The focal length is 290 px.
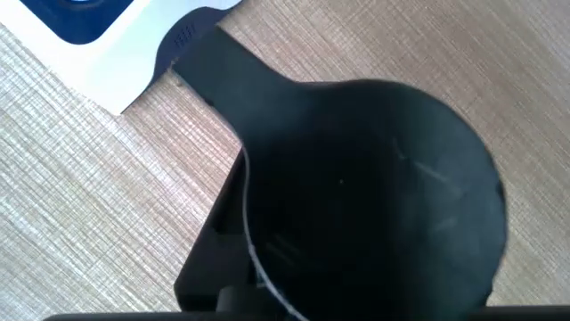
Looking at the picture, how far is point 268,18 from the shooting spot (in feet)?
0.581

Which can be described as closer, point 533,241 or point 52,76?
point 52,76

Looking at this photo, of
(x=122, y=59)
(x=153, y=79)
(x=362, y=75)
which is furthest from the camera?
(x=362, y=75)

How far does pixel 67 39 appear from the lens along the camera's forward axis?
106 mm

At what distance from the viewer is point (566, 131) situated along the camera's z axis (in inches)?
8.00

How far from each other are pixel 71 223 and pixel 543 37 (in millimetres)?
325

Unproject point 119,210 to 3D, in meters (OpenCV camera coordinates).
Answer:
(-0.092, 0.030, 0.162)

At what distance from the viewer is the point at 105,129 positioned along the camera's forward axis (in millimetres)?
162

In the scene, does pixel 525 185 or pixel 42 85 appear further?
pixel 525 185

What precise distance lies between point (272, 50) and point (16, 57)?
0.140m

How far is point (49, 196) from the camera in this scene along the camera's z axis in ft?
0.517

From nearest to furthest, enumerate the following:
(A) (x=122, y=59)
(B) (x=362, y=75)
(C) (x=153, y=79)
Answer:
(A) (x=122, y=59)
(C) (x=153, y=79)
(B) (x=362, y=75)

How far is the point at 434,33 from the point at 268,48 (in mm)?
111

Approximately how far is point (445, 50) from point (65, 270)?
26.5cm

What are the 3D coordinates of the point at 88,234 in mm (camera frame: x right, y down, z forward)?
(-108, 42, 160)

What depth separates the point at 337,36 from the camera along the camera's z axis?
18.3 cm

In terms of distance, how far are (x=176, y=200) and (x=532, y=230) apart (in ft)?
0.766

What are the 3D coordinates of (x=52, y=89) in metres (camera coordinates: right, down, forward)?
(-0.127, -0.037, 0.160)

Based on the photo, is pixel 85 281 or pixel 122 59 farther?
pixel 85 281

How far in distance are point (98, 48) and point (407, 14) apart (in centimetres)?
17.9

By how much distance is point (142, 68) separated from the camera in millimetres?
135

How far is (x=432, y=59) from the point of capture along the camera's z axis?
19.1 centimetres

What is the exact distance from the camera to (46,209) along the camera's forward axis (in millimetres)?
157
